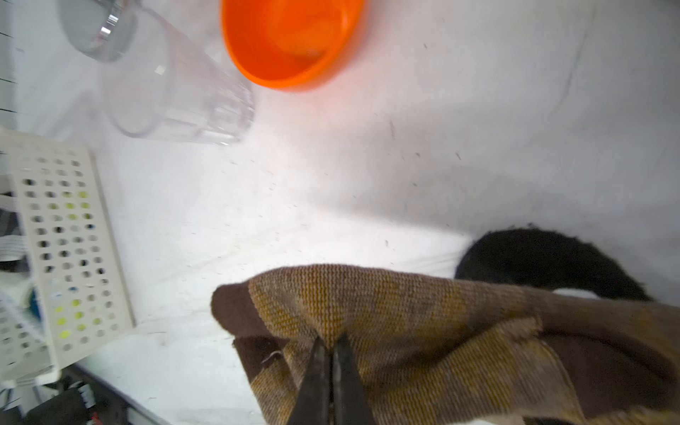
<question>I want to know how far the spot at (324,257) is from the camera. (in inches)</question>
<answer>8.7 inches</answer>
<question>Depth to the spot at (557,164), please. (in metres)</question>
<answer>0.153 metres</answer>
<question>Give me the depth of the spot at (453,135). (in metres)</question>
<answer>0.174 metres</answer>
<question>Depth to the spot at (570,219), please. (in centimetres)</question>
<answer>15.2 centimetres</answer>
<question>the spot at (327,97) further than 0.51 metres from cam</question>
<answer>nope</answer>
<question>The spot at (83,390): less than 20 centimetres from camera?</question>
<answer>nope</answer>
